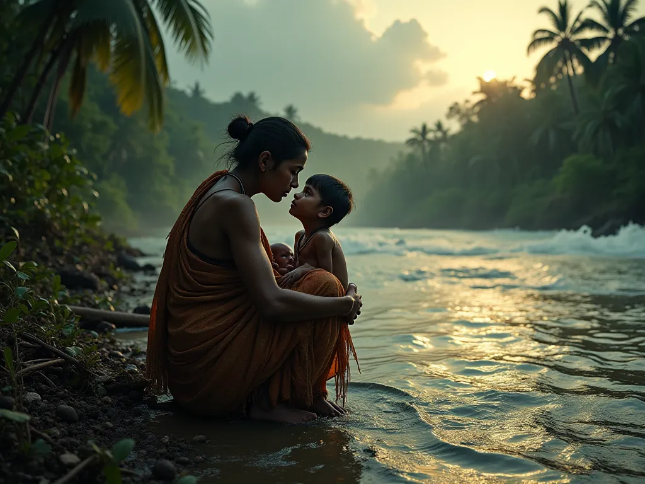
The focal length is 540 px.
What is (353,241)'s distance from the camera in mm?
19594

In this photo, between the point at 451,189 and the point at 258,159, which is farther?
the point at 451,189

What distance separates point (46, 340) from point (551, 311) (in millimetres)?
4950

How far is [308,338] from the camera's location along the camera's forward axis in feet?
7.83

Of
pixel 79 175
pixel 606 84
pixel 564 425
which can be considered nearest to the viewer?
pixel 564 425

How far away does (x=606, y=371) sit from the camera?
131 inches

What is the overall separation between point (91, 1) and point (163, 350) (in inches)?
301

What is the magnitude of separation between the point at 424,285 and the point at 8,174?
5978mm

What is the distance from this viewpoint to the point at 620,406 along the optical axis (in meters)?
2.63

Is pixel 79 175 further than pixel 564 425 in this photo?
Yes

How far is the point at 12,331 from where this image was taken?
2459mm

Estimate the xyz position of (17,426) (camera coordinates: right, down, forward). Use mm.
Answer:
(-908, 550, 1602)

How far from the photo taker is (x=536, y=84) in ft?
118

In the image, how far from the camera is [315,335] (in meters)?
2.42

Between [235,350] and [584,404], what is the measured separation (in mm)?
1751

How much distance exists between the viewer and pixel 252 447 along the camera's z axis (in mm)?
2084

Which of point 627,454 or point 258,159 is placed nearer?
point 627,454

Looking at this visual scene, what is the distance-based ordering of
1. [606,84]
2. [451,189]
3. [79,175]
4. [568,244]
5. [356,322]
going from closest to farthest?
[356,322] < [79,175] < [568,244] < [606,84] < [451,189]

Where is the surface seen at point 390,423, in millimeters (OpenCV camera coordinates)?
(313, 829, 2457)

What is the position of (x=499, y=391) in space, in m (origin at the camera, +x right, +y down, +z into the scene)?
(0.96, 0.81, 2.91)

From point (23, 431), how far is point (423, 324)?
161 inches

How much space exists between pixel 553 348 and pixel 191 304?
2.89 m

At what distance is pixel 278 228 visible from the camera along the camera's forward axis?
200 feet
